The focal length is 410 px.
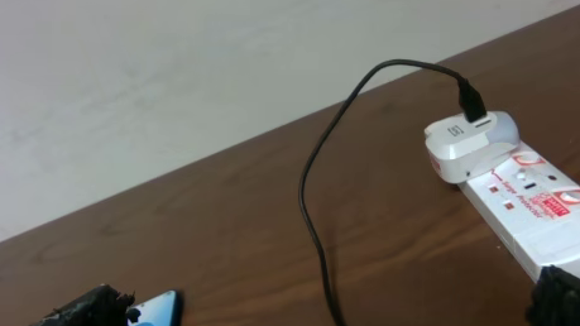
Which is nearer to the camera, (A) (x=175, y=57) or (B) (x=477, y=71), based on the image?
(B) (x=477, y=71)

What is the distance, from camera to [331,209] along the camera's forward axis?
15.83 inches

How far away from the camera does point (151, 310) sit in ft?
1.24

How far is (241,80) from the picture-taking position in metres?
0.58

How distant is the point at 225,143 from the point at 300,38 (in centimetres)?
19.2

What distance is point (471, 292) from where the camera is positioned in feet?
0.87

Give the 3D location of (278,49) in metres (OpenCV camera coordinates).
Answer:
(-0.015, -0.155, 0.565)

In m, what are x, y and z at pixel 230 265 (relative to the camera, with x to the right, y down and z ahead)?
(-0.056, 0.099, 0.396)

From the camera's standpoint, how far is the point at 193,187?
0.57 meters

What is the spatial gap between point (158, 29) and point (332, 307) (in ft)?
1.40

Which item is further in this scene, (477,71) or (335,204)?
(477,71)

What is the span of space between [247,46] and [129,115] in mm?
200

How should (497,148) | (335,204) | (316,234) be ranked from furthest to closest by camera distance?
(335,204) > (316,234) > (497,148)

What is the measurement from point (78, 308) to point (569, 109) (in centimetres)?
43.2

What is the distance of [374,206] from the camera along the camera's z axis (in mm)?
379

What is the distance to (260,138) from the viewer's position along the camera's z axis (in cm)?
60.7

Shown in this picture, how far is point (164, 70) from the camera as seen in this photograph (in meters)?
0.57
